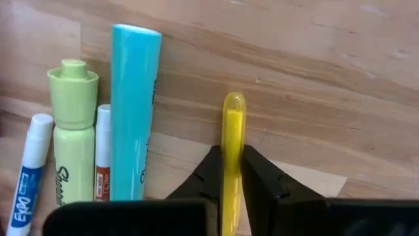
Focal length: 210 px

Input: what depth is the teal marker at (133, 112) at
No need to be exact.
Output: Around 9cm
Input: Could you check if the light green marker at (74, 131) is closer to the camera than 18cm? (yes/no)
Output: Yes
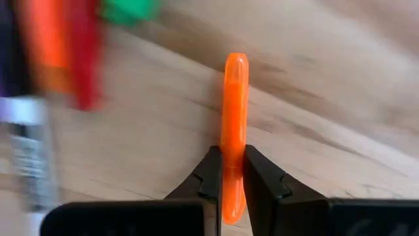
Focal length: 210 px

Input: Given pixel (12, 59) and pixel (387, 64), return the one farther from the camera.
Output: Pixel (387, 64)
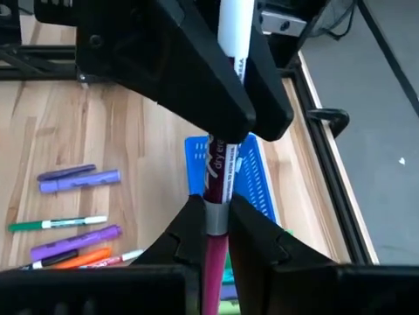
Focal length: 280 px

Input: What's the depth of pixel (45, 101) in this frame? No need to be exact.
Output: Around 49cm
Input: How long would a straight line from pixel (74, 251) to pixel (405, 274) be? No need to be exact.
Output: Around 42cm
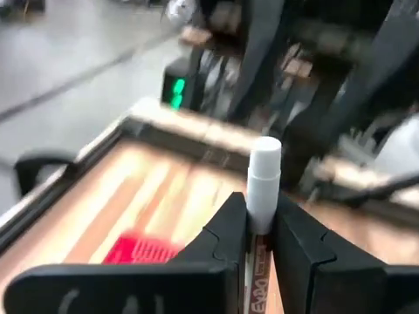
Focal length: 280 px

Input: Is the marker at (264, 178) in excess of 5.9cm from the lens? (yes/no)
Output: Yes
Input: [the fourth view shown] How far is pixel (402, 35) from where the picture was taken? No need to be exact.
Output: Around 12cm
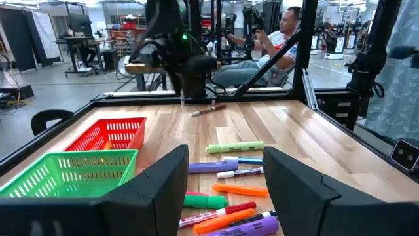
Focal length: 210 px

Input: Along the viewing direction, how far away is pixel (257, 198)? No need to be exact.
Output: Around 33cm
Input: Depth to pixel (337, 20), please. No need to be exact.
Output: Around 396cm
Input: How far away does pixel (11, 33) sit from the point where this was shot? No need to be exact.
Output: Around 417cm
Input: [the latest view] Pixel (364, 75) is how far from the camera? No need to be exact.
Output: Around 76cm
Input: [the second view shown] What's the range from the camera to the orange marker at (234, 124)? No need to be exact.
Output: Around 9cm
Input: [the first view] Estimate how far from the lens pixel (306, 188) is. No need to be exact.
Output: Around 6cm
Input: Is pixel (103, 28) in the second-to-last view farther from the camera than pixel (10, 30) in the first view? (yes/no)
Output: Yes
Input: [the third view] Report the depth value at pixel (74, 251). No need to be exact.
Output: Around 38cm
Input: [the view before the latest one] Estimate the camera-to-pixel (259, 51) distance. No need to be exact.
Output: Around 14cm
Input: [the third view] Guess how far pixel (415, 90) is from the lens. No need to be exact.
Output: Around 191cm
